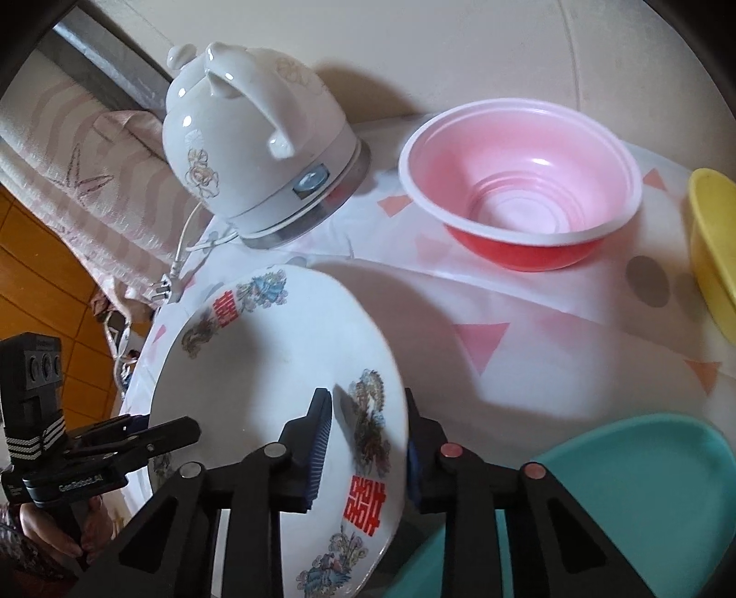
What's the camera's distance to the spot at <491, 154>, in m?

The depth is 0.14 meters.

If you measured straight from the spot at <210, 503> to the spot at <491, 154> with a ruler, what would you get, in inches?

I'd say 8 inches.

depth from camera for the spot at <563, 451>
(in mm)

I'd say 77 millimeters.

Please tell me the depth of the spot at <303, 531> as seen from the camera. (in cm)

Maybe 11 centimeters.

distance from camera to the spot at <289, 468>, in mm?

That's 74 millimeters.

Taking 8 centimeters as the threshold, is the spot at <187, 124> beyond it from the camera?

Yes

